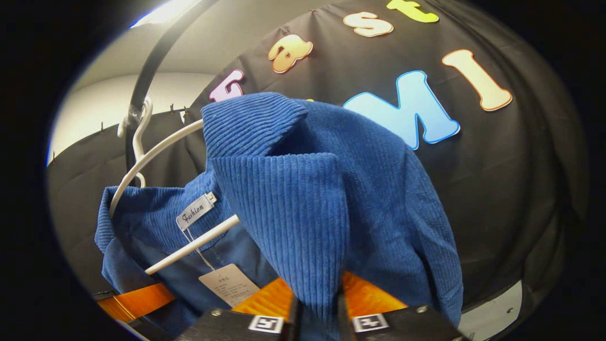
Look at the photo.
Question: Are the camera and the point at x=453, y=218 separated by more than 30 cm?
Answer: yes

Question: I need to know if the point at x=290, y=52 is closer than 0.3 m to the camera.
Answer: no

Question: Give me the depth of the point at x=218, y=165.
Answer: 9.3 cm

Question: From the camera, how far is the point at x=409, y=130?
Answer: 50.8 cm

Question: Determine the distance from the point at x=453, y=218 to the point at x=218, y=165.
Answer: 70.3 cm

